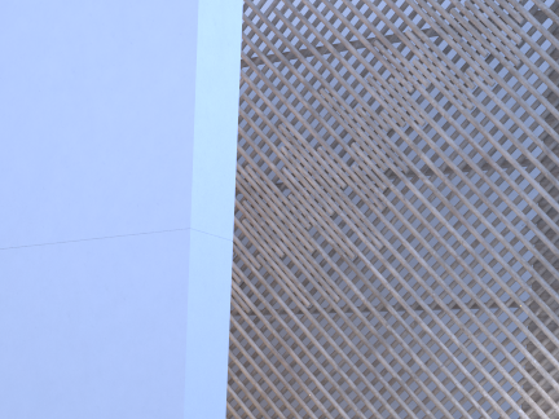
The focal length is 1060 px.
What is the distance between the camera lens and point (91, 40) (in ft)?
10.2

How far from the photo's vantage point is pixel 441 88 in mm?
6864

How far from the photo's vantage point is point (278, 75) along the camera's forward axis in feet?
24.1

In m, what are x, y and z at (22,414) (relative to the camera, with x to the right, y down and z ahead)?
(-0.74, 0.56, 3.04)

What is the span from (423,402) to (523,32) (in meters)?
2.06

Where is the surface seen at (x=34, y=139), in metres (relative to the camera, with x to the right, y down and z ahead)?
(-0.69, -0.19, 3.18)

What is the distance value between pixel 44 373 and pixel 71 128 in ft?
2.15

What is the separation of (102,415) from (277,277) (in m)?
4.24

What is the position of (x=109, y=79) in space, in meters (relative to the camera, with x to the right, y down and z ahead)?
(-0.45, -0.32, 3.06)

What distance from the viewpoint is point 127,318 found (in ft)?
9.47

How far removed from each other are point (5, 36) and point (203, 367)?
44.9 inches

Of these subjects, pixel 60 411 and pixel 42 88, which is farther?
pixel 42 88

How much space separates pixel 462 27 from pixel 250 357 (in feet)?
7.27

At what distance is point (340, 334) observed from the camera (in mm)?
6815

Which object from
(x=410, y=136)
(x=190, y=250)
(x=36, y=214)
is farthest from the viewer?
(x=410, y=136)

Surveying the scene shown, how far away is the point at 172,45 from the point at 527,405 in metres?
4.06

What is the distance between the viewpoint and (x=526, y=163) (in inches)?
262

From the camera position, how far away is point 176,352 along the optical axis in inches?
109

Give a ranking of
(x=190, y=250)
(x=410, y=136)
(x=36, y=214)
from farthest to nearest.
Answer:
(x=410, y=136) > (x=36, y=214) > (x=190, y=250)

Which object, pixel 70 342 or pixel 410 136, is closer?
pixel 70 342

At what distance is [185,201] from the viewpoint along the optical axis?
2851mm

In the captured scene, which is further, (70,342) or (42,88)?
(42,88)

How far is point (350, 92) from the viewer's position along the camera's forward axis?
7.12 meters
